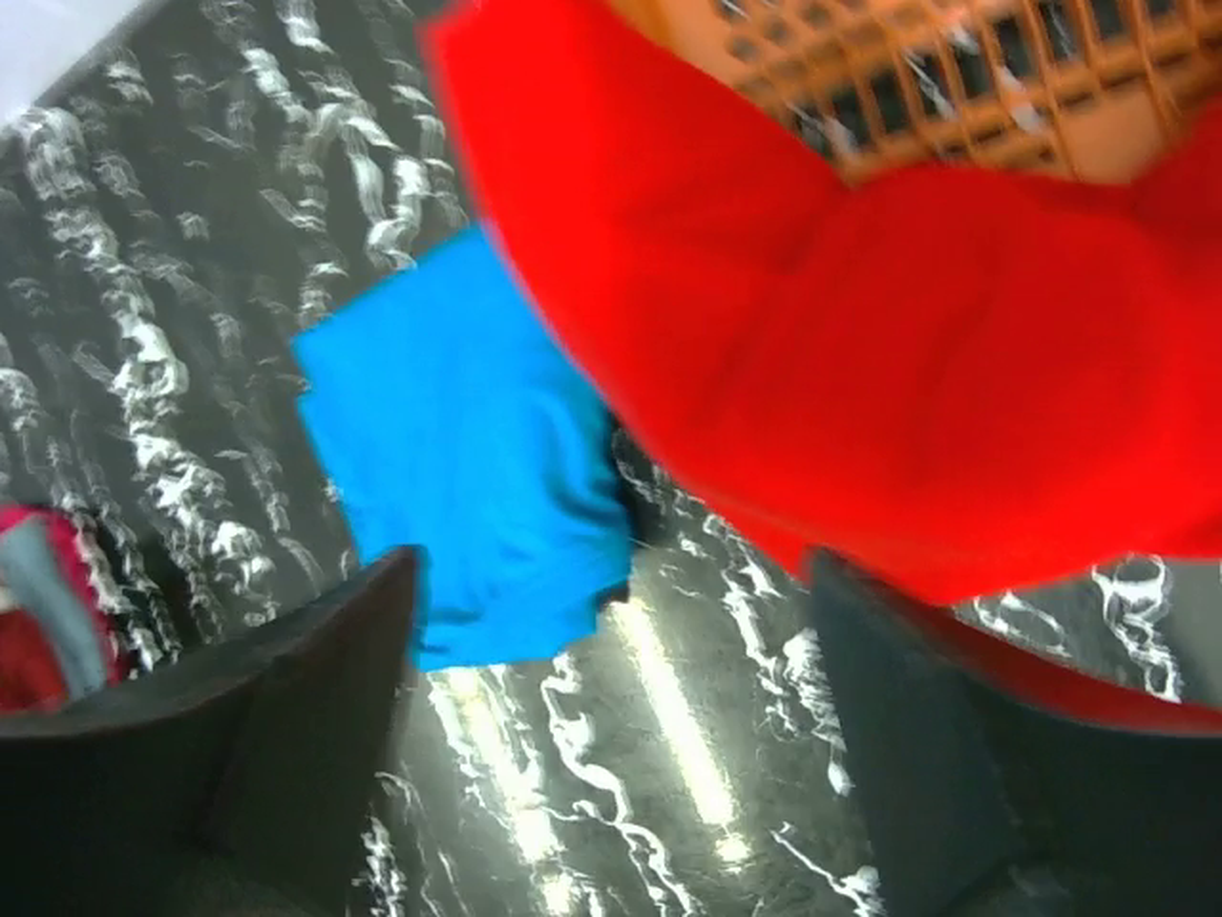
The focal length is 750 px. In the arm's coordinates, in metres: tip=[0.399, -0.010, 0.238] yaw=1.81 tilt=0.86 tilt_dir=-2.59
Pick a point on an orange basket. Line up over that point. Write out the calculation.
Orange basket: pixel (1062, 86)
Where the gripper would land: (772, 476)
Offset right in the picture ~ 0.114 m
Offset up in the picture ~ 0.153 m
Picture right, in the arm's axes = (cos(yaw), sin(yaw)) = (cos(1.81), sin(1.81)) = (-0.237, 0.972)
Picture up, in the arm's axes = (-sin(yaw), cos(yaw)) = (-0.972, -0.237)
Move = offset right * picture right + offset up * picture up = 0.114 * (-0.237, 0.972) + 0.153 * (-0.972, -0.237) = (-0.176, 0.075) m
Goal = tip + move = (0.399, -0.010) + (-0.176, 0.075) = (0.223, 0.065) m
Length of the move = sqrt((-0.176)**2 + 0.075**2) = 0.191 m
Lined up before the move (within 0.02 m)? 0.191 >= 0.02, so no
